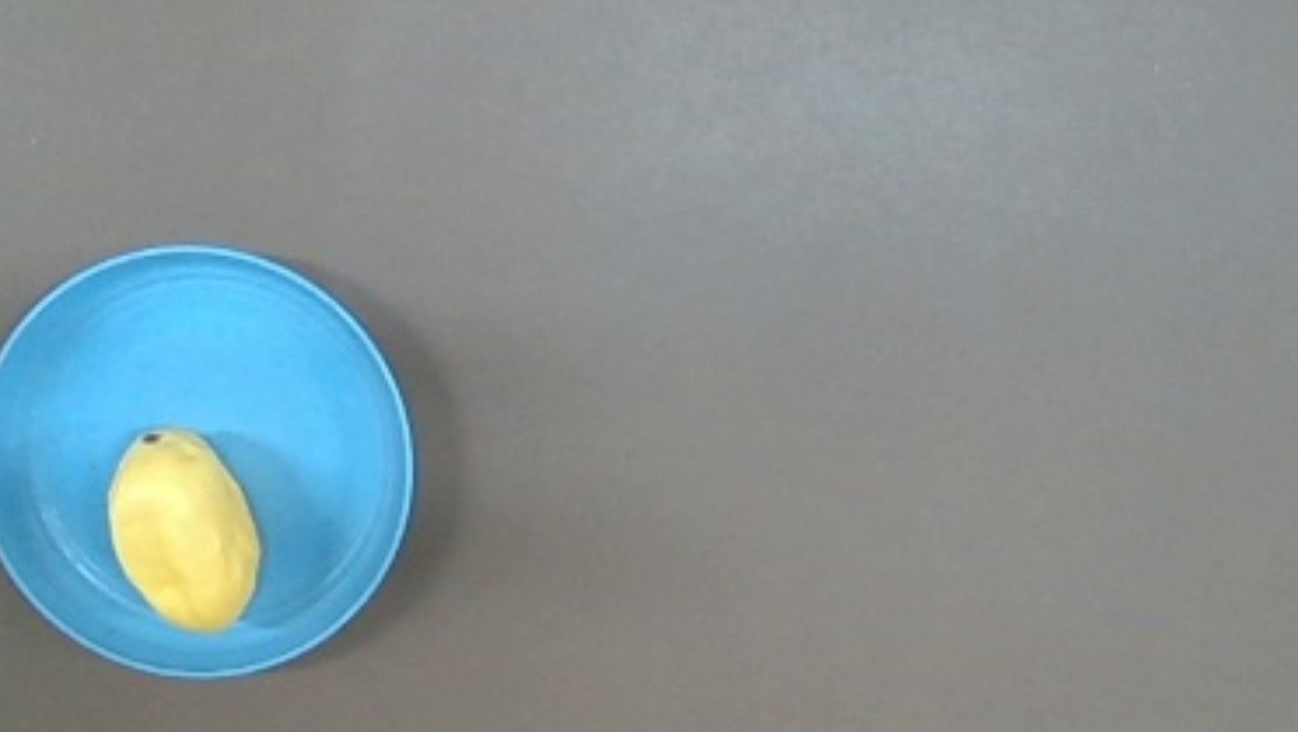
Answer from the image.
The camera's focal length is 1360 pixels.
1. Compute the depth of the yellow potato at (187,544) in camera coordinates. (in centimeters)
56.9 centimeters
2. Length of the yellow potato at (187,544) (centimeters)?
8.9 centimeters
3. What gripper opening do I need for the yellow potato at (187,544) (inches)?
2.2 inches
